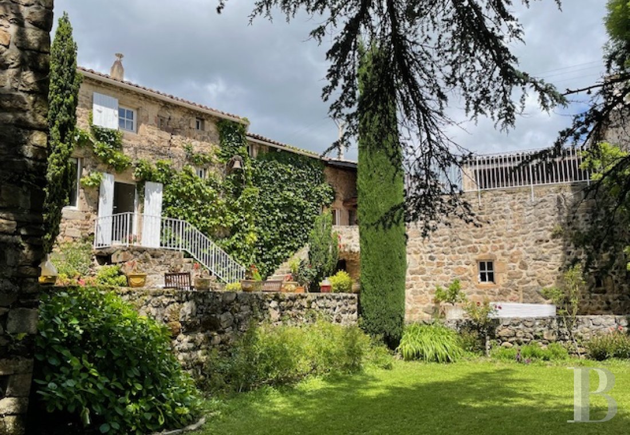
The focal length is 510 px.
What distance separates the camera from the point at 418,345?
12.2 m

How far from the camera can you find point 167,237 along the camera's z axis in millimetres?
15734

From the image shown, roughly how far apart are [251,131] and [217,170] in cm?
229

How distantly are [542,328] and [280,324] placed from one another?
6.75 meters

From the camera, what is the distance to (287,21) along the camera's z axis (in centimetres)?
509

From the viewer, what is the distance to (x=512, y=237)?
1566 cm

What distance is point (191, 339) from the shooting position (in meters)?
8.09

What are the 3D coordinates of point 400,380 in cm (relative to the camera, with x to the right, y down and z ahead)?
(158, 303, 943)

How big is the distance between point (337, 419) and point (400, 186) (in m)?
8.41

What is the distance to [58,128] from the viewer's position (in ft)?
36.9

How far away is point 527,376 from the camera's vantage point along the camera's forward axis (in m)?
9.70

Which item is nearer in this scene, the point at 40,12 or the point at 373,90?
the point at 40,12

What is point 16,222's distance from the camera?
4.10m

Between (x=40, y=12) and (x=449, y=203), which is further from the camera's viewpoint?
(x=449, y=203)

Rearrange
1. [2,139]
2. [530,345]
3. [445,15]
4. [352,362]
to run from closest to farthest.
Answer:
[2,139]
[445,15]
[352,362]
[530,345]

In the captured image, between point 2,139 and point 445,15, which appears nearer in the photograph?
point 2,139

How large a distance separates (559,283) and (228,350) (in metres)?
10.5

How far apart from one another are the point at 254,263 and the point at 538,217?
9.43 m

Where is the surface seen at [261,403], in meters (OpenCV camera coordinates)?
(-0.78, 2.70, 7.41)

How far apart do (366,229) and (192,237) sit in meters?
5.91

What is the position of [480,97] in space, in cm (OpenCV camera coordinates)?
(165, -120, 510)

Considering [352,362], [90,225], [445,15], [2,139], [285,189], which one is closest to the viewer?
[2,139]

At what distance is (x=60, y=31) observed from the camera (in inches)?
456
